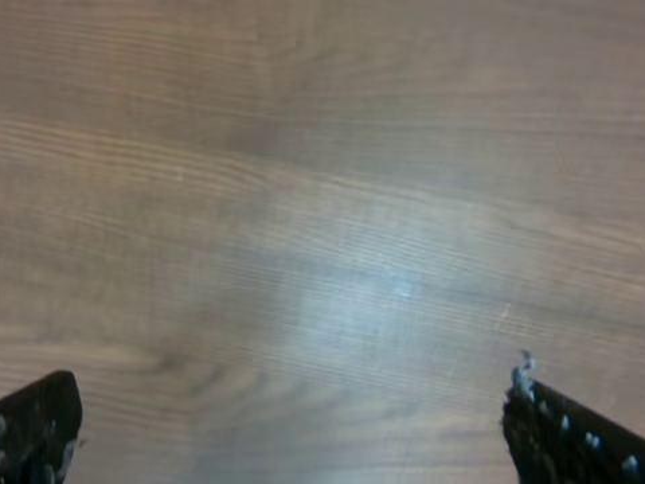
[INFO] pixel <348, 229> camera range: 0.343 m.
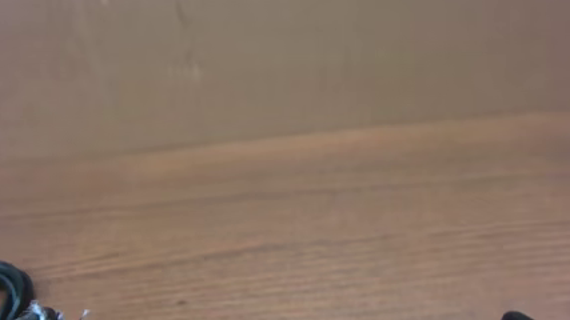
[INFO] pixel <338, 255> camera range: 0.379 m.
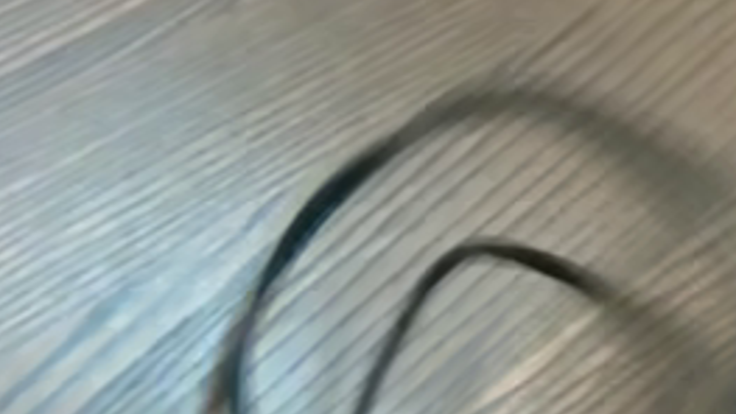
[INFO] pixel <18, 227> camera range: 0.366 m.
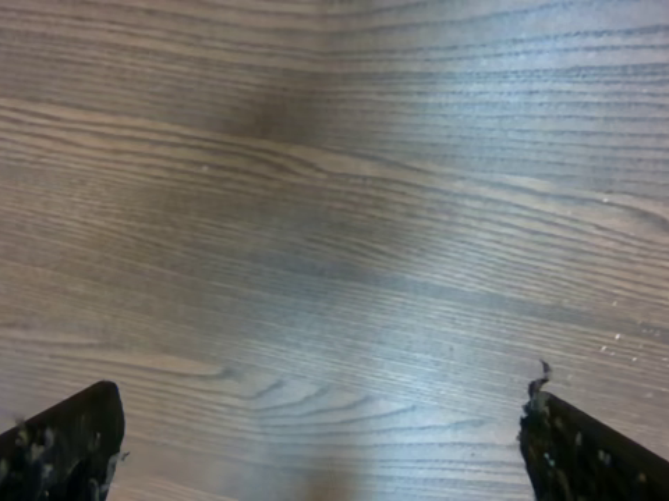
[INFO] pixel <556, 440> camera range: 0.082 m.
